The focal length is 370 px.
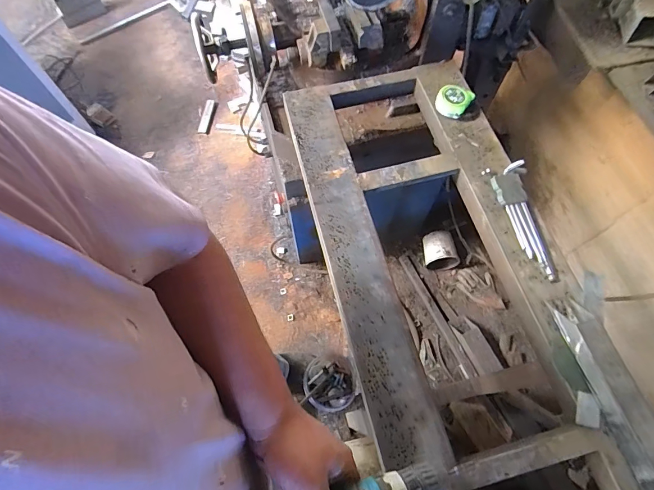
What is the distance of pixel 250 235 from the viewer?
1583 mm

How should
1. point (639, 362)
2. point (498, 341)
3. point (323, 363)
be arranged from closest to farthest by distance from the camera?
point (323, 363)
point (639, 362)
point (498, 341)

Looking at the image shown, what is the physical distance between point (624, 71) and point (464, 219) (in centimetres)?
73.6

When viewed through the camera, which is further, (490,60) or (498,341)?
(498,341)

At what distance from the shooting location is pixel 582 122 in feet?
3.584

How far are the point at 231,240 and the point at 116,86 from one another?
98.5 cm

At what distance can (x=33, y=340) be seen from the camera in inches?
6.73

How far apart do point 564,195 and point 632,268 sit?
318mm

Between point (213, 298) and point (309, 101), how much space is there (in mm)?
541

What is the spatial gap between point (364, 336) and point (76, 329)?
1.469 feet

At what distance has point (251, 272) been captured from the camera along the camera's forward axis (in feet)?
4.942

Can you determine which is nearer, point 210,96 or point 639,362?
point 639,362

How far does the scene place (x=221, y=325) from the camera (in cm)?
37.4

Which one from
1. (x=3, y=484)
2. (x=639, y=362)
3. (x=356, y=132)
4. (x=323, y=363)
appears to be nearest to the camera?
(x=3, y=484)

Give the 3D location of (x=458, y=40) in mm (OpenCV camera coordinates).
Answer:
(340, -529, 967)

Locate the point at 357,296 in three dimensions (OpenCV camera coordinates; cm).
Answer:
(5.0, 8.4, 61.5)

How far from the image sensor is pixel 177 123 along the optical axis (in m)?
1.784

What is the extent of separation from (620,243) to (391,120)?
0.740 meters

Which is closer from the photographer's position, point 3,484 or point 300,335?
point 3,484

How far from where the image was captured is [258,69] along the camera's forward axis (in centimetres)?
91.2

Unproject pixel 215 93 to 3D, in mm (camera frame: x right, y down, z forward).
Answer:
(-554, -753, 1862)

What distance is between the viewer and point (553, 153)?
1226mm

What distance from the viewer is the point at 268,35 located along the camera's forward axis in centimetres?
86.9
